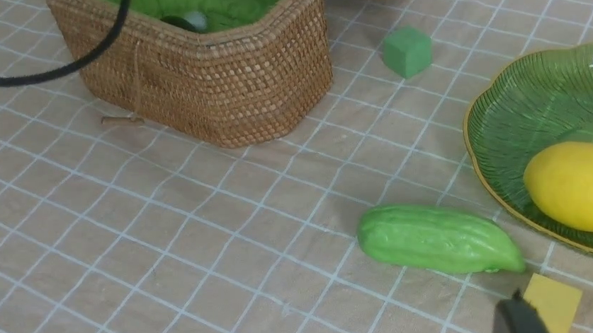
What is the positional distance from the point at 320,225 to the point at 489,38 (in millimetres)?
307

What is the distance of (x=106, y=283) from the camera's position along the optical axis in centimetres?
54.5

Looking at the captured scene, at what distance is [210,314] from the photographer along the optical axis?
1.673 ft

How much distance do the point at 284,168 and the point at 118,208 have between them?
15.8 centimetres

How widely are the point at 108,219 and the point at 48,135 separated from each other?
150mm

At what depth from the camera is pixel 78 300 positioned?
0.537 metres

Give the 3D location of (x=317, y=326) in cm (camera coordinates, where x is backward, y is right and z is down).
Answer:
(-49.0, 1.6, 12.4)

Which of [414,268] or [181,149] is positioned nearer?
[414,268]

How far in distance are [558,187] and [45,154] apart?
49.1 cm

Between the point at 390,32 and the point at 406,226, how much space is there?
0.317 m

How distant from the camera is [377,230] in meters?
0.495

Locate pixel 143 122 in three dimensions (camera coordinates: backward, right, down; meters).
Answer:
(-0.681, -0.159, -0.046)

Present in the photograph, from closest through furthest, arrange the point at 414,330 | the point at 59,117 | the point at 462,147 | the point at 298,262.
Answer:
the point at 414,330 → the point at 298,262 → the point at 462,147 → the point at 59,117

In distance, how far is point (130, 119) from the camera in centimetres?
68.1

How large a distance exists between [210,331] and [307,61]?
26.8 centimetres

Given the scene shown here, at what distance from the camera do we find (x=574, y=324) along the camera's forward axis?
0.463 m

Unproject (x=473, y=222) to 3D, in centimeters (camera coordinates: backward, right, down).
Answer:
(-48.3, 13.5, 4.3)

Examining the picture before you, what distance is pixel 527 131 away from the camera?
0.596 meters

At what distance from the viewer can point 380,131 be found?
2.057ft

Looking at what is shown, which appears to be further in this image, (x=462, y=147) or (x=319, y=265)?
(x=462, y=147)

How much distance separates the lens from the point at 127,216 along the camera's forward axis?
1.950 feet

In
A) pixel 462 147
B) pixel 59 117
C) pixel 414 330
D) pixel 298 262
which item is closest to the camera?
pixel 414 330

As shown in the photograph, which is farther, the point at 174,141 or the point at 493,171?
the point at 174,141
